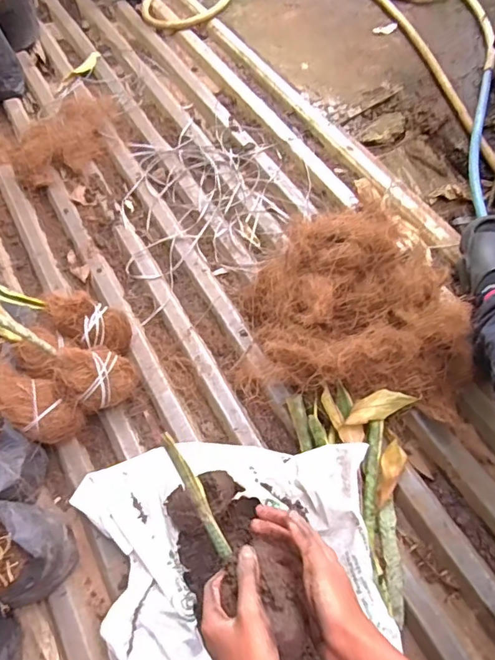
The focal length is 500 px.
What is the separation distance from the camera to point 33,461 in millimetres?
710

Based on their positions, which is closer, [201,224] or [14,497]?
[14,497]

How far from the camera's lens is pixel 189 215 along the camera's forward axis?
994mm

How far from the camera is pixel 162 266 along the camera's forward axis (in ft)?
3.071

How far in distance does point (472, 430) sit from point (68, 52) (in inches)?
53.15

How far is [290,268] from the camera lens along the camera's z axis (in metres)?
0.754

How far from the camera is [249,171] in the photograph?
3.389 feet

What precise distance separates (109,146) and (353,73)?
0.593 m

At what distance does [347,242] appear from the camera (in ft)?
2.373

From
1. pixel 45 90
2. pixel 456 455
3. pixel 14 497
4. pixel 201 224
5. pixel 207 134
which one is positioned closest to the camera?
pixel 14 497

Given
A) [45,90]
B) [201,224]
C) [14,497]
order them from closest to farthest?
[14,497] < [201,224] < [45,90]

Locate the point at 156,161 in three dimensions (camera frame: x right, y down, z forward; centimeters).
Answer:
(-19.8, -36.4, 107.2)

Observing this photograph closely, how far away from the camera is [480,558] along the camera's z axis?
0.652 meters

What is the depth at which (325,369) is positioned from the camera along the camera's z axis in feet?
2.222

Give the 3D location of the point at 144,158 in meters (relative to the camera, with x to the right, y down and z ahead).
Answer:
(-0.225, -0.374, 1.083)

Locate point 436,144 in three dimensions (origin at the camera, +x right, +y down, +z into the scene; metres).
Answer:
(0.399, -0.393, 1.050)

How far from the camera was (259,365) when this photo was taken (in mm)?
806

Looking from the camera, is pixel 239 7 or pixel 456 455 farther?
pixel 239 7

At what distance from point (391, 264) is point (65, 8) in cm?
129.8

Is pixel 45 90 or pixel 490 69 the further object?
pixel 45 90

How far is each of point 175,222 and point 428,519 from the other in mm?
684

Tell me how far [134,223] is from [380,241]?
509 millimetres

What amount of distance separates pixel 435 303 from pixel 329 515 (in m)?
0.335
